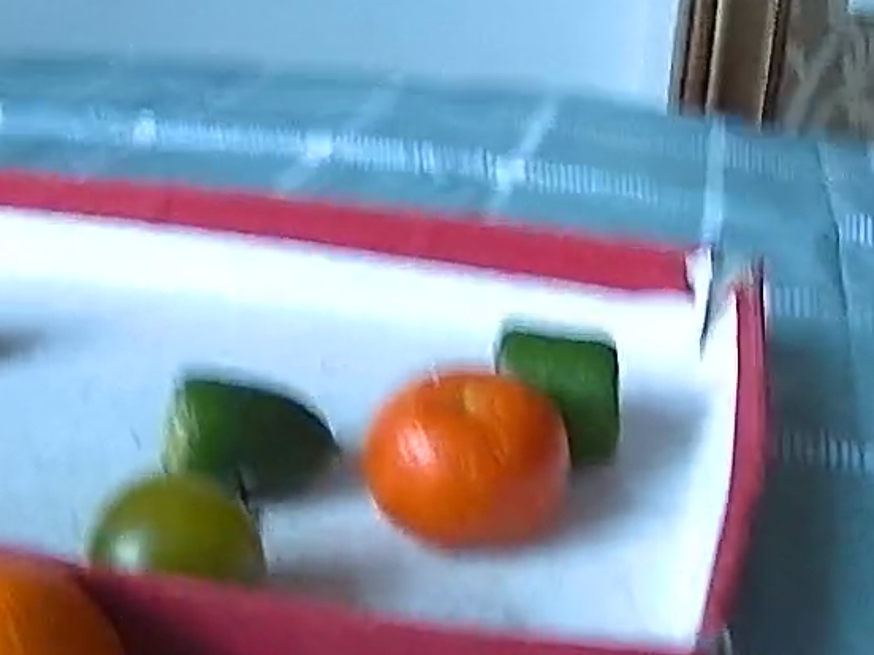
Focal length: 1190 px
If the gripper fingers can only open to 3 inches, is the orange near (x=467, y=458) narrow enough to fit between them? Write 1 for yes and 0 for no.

1

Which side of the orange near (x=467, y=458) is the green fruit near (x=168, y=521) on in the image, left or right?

left

